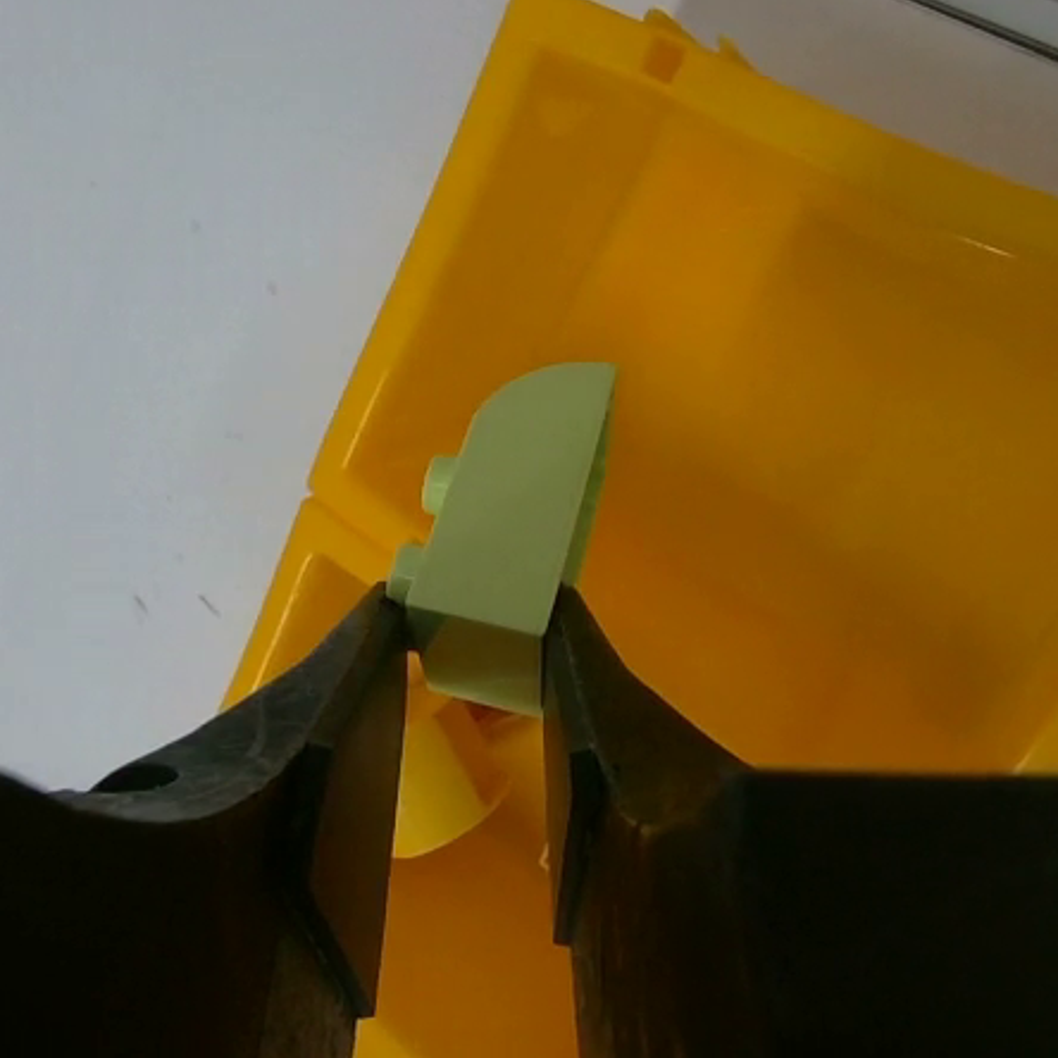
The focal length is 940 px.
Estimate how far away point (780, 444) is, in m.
0.243
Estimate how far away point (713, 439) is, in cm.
25.0
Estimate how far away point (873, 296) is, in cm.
22.7
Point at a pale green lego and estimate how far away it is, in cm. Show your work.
Position in the image: (515, 501)
Edge pixels: (450, 695), (542, 369)
Apparent size = √((542 - 450)² + (695 - 369)²) = 339 px
True size ≈ 5.4 cm
Depth = focal length · true size / apparent size = 940 · 5.4 / 339 = 15.0 cm
